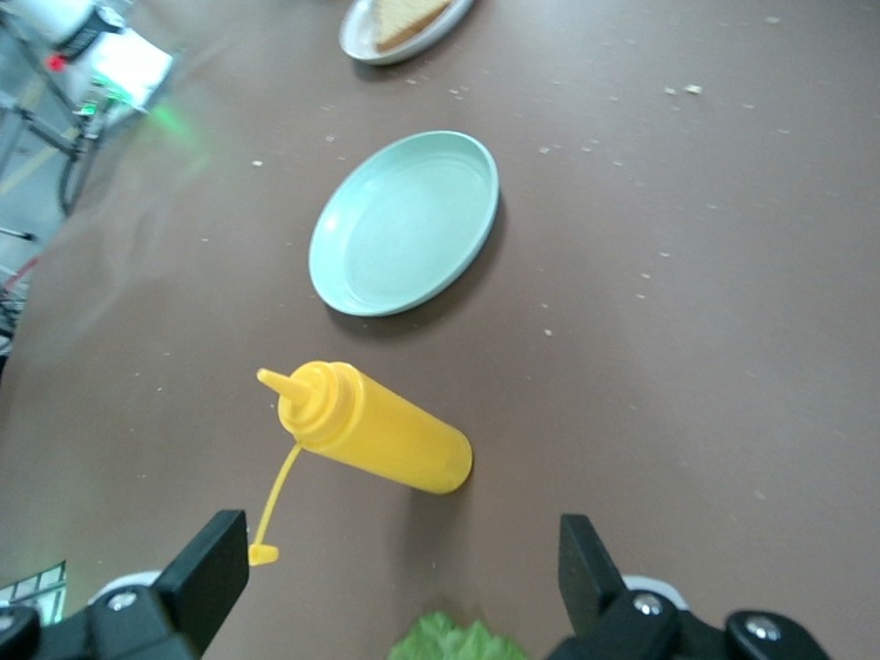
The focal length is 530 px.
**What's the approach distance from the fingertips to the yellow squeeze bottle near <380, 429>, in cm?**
Approx. 11.2 cm.

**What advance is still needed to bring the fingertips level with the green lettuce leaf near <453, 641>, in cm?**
12.9 cm forward.

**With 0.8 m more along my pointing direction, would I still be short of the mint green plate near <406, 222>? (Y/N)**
N

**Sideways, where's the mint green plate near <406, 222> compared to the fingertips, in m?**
Something like 0.021 m to the left.

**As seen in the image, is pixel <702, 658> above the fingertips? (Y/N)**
N.

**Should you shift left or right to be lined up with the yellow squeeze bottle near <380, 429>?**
Looks like left.

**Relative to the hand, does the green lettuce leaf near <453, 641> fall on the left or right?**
My answer: right.

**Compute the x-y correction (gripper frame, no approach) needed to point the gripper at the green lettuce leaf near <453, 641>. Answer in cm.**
Go 1.7 cm to the right and 13.6 cm down.

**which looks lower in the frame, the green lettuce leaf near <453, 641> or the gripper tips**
In the frame, the green lettuce leaf near <453, 641> appears lower than the gripper tips.

